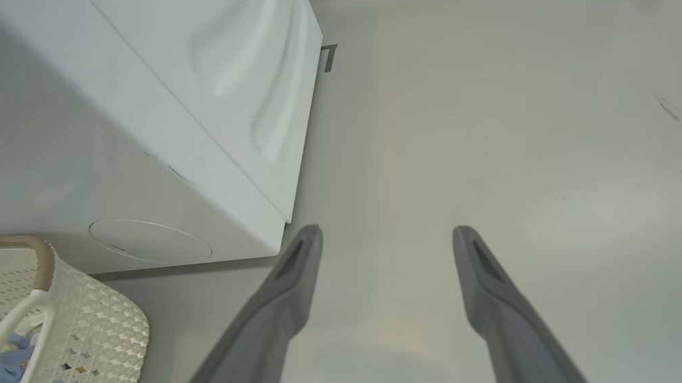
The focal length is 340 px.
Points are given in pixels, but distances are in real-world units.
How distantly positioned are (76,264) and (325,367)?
1.078 feet

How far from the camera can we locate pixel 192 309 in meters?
0.402

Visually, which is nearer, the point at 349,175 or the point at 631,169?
the point at 631,169

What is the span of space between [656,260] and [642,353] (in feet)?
0.296

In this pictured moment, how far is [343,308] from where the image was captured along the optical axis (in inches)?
13.31

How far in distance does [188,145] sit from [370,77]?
0.396m

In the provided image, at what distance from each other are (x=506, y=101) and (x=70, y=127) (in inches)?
18.25

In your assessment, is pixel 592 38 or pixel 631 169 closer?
pixel 631 169

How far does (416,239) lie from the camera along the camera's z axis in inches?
14.24

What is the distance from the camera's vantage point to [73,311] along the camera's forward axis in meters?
0.301

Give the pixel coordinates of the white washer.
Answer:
[108, 131]

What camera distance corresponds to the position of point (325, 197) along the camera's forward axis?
0.451m

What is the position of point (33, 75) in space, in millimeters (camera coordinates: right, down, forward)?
(-165, -62, 194)

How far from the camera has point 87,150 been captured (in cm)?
24.1

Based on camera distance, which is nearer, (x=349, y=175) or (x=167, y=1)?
(x=167, y=1)

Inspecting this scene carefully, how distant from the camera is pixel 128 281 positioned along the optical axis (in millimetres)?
457

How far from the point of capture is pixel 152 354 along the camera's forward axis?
1.233 feet

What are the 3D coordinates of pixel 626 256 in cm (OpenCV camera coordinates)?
(26.2, 5.8, 27.4)
